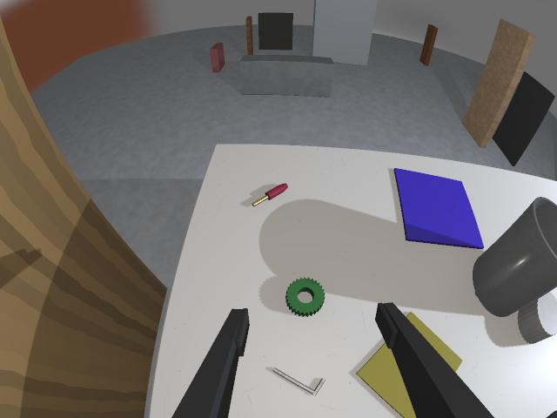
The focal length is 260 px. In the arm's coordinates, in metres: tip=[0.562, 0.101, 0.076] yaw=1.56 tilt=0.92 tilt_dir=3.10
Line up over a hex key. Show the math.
Hex key: at (300, 384)
Where the gripper would land if lowered vertically: (298, 345)
Gap right in the picture ≈ 0.001 m
Gap up in the picture ≈ -0.030 m
Picture right, in the arm's axes = (cos(yaw), sin(yaw)) = (cos(1.56), sin(1.56)) = (0.011, 1.000)
Picture up, in the arm's axes = (-sin(yaw), cos(yaw)) = (-1.000, 0.011)
Move = gap right × picture right + gap up × picture up = 0.001 × (0.011, 1.000) + (-0.030) × (-1.000, 0.011) = (0.030, 0.001) m
Goal = tip + move = (0.562, 0.101) + (0.030, 0.001) = (0.592, 0.102) m
Length of the move = √(0.030² + 0.001²) = 0.030 m
Lined up before moving (within 0.02 m)? 0.030 ≥ 0.02, so no
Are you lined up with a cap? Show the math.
Cap: at (538, 319)
Where the gripper would land if lowered vertically: (298, 345)
Gap right in the picture ≈ 0.225 m
Gap up in the picture ≈ -0.024 m, ignoring height (the point only appears above the landing spot because of the viewpoint)
Picture right, in the arm's axes = (cos(yaw), sin(yaw)) = (cos(1.56), sin(1.56)) = (0.011, 1.000)
Picture up, in the arm's axes = (-sin(yaw), cos(yaw)) = (-1.000, 0.011)
Move = gap right × picture right + gap up × picture up = 0.225 × (0.011, 1.000) + (-0.024) × (-1.000, 0.011) = (0.026, 0.225) m
Goal = tip + move = (0.562, 0.101) + (0.026, 0.225) = (0.588, 0.326) m
Length of the move = √(0.026² + 0.225²) = 0.226 m
Lined up (within 0.02 m)? 0.226 ≥ 0.02, so no
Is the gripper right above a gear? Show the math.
Gear: at (308, 288)
Where the gripper would land if lowered vertically: (298, 345)
Gap right in the picture ≈ 0.009 m
Gap up in the picture ≈ 0.043 m
Picture right, in the arm's axes = (cos(yaw), sin(yaw)) = (cos(1.56), sin(1.56)) = (0.011, 1.000)
Picture up, in the arm's axes = (-sin(yaw), cos(yaw)) = (-1.000, 0.011)
Move = gap right × picture right + gap up × picture up = 0.009 × (0.011, 1.000) + 0.043 × (-1.000, 0.011) = (-0.043, 0.009) m
Goal = tip + move = (0.562, 0.101) + (-0.043, 0.009) = (0.519, 0.110) m
Length of the move = √((-0.043)² + 0.009²) = 0.044 m
Lined up (within 0.02 m)? 0.044 ≥ 0.02, so no
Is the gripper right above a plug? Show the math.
Plug: at (271, 193)
Where the gripper would land if lowered vertically: (298, 345)
Gap right in the picture ≈ -0.022 m
Gap up in the picture ≈ 0.140 m
Picture right, in the arm's axes = (cos(yaw), sin(yaw)) = (cos(1.56), sin(1.56)) = (0.011, 1.000)
Picture up, in the arm's axes = (-sin(yaw), cos(yaw)) = (-1.000, 0.011)
Move = gap right × picture right + gap up × picture up = -0.022 × (0.011, 1.000) + 0.140 × (-1.000, 0.011) = (-0.140, -0.020) m
Goal = tip + move = (0.562, 0.101) + (-0.140, -0.020) = (0.422, 0.081) m
Length of the move = √((-0.140)² + (-0.020)²) = 0.141 m
Lined up (within 0.02 m)? 0.141 ≥ 0.02, so no
